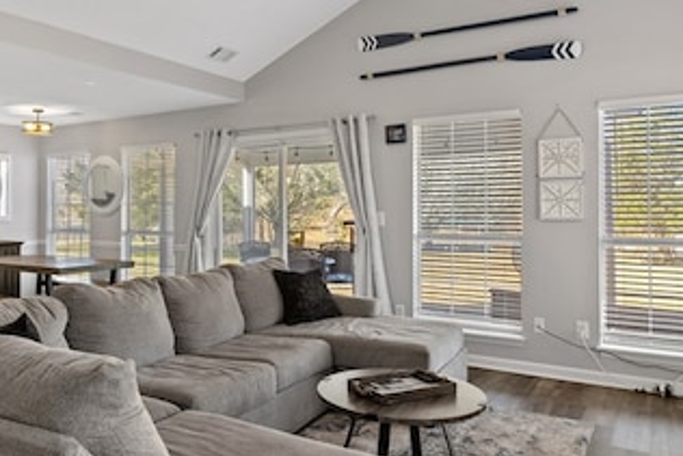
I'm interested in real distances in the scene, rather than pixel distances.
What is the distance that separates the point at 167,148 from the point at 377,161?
8.84 ft

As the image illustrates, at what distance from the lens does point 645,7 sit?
4.68m

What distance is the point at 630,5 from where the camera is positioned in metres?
4.73

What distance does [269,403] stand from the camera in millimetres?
3222

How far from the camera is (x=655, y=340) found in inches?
186

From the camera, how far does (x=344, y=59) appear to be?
5911 mm

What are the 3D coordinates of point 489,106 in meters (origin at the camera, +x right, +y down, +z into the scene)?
(1.15, -0.97, 5.22)

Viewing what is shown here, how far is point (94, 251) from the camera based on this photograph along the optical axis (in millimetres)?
7687

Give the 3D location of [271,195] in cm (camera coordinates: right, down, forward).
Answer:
(-76, -33, 649)

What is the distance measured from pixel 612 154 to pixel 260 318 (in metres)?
2.85

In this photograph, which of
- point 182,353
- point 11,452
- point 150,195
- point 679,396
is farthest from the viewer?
point 150,195

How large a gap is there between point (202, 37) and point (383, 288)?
2.67 metres

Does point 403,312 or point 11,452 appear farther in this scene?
point 403,312

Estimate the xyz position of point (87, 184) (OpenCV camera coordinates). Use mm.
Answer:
(-3263, -547, 7709)

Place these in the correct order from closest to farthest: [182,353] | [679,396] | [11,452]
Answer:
[11,452], [182,353], [679,396]

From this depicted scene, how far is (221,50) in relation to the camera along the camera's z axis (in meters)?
5.62

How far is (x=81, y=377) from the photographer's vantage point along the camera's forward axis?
144 cm

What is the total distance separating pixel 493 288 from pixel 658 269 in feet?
3.83

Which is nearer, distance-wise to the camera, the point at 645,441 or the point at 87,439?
the point at 87,439

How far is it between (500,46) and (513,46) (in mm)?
101

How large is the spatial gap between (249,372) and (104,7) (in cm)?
289

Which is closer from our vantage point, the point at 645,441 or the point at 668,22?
the point at 645,441

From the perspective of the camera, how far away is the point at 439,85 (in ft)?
17.9
